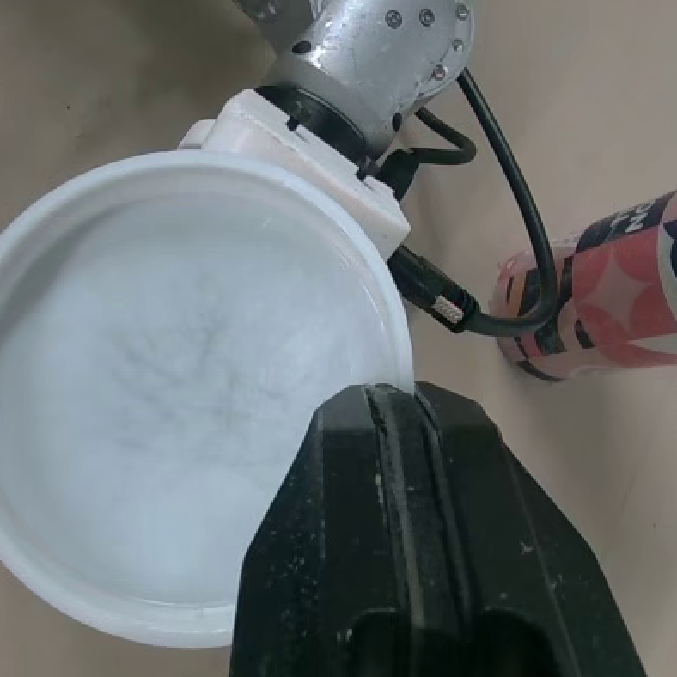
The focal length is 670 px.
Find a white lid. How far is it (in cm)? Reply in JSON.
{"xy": [153, 332], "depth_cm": 10.9}
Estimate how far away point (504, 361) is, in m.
0.299
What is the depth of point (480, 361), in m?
0.292
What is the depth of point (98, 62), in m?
0.230
